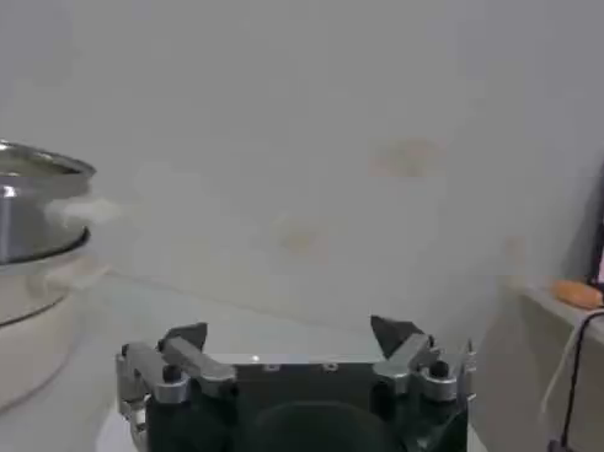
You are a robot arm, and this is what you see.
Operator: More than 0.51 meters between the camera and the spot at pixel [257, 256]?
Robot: Yes.
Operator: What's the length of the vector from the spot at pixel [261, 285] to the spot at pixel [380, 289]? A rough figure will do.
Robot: Approximately 0.21 meters.
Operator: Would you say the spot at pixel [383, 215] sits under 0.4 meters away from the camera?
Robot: No.
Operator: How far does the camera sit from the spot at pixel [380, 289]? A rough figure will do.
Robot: Approximately 0.71 meters.
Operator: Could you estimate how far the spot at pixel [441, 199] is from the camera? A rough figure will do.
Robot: Approximately 0.68 meters.
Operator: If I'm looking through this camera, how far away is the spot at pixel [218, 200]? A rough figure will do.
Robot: Approximately 0.68 meters.
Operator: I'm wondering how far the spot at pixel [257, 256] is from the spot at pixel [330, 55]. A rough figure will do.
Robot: Approximately 0.35 meters.
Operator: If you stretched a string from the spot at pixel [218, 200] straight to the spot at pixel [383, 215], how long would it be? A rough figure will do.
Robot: Approximately 0.28 meters.
